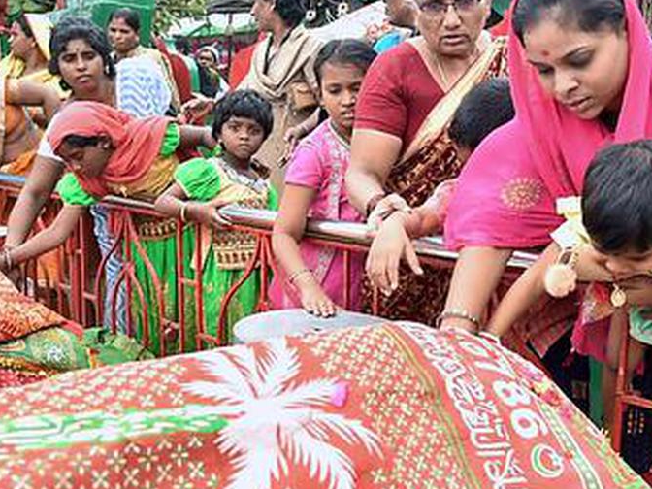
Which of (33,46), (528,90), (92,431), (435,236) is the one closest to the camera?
(92,431)

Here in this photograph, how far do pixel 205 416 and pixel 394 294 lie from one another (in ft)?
4.57

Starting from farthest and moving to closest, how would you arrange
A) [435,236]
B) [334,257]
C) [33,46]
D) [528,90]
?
[33,46], [334,257], [435,236], [528,90]

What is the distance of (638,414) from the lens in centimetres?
212

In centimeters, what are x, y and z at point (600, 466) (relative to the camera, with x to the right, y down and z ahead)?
(48, 39, 156)

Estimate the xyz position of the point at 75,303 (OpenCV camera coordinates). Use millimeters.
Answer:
(-1011, 238, 3796)

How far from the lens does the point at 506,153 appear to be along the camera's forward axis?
6.56ft

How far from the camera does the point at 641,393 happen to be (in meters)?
2.13

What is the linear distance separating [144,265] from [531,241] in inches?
68.1

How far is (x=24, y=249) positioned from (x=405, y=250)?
175cm

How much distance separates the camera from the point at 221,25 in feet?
67.1

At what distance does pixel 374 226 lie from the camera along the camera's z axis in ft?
7.49

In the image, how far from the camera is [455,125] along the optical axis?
7.70 ft

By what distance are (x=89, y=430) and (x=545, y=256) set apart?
1.05 metres

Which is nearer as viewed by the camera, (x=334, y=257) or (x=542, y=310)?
(x=542, y=310)

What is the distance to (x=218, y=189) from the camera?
3.15 m

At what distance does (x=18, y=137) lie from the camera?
452cm

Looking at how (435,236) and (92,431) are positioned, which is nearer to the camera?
(92,431)

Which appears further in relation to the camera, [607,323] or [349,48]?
[349,48]

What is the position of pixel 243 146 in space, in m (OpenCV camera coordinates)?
(-0.31, -0.36, 3.43)

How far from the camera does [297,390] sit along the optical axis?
1427mm

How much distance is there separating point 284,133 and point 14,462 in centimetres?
384

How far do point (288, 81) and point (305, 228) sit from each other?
2.46 m
